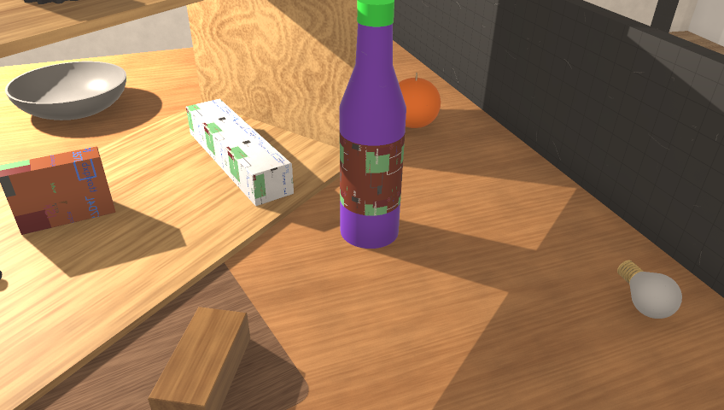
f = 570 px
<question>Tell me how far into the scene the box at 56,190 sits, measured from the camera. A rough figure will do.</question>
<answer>55 cm from the camera.</answer>
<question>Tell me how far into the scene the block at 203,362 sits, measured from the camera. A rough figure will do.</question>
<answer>40 cm from the camera.</answer>
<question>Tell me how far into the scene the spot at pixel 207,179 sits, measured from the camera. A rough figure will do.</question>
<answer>65 cm from the camera.</answer>
